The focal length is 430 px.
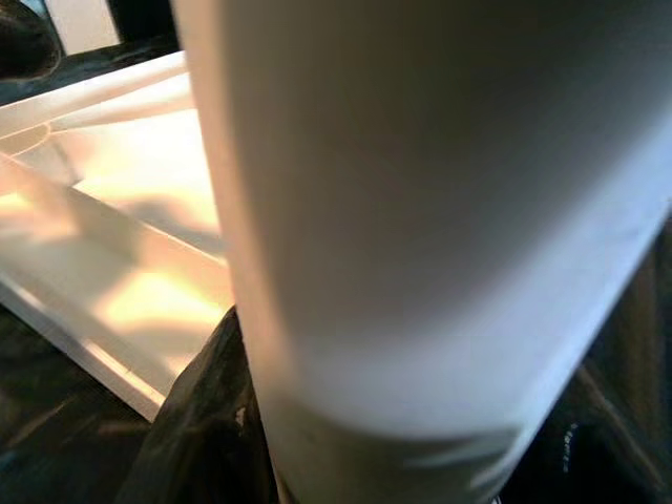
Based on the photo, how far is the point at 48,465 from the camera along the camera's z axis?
0.13 m

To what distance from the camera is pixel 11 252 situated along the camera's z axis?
19.9 cm

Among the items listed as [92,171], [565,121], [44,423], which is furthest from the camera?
[92,171]

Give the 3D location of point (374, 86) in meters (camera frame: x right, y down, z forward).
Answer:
(0.004, -0.018, 0.046)

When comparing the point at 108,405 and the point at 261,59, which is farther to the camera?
the point at 108,405

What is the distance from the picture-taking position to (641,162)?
63mm

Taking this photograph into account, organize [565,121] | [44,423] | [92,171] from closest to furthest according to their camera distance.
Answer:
[565,121], [44,423], [92,171]

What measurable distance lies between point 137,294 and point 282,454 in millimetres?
138

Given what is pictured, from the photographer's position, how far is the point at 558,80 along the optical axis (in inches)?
1.84

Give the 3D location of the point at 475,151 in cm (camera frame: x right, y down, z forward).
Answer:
(1.6, -1.1, 4.8)

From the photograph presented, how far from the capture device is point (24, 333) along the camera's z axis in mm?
174

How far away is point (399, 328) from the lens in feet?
0.18

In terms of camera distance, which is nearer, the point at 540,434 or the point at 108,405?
the point at 540,434

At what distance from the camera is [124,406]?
0.15 metres

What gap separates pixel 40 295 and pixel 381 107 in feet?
0.62

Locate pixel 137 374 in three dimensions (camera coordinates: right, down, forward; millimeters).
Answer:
(-71, 45, 151)

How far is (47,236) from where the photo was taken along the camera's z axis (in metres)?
0.21

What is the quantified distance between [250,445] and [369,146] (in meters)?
0.04

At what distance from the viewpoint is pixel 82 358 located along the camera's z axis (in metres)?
0.16

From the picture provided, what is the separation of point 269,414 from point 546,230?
0.05 m

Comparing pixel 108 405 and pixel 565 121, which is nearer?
pixel 565 121

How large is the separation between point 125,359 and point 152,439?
0.360 ft

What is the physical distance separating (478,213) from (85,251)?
0.662 feet
